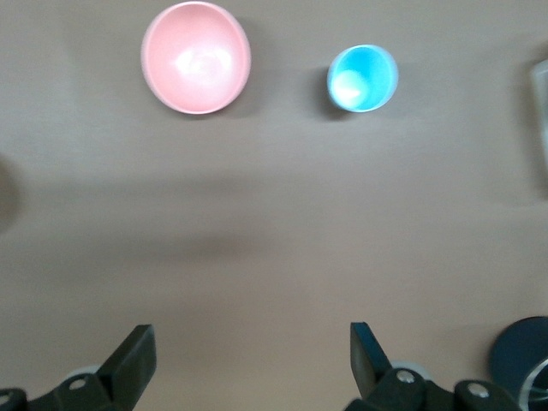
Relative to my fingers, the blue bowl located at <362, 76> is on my right.
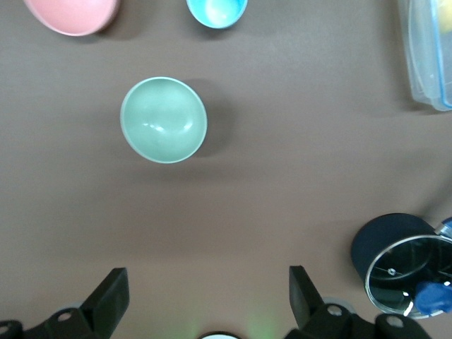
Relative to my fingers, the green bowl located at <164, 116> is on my left.
